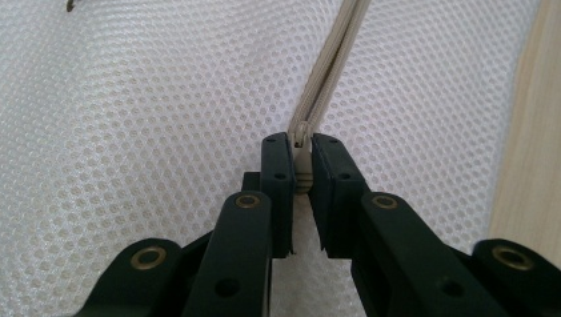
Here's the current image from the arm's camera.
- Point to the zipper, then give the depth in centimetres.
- (331, 67), 12.8 cm
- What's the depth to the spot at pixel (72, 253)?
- 10.4 cm
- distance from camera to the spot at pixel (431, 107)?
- 12.9 cm
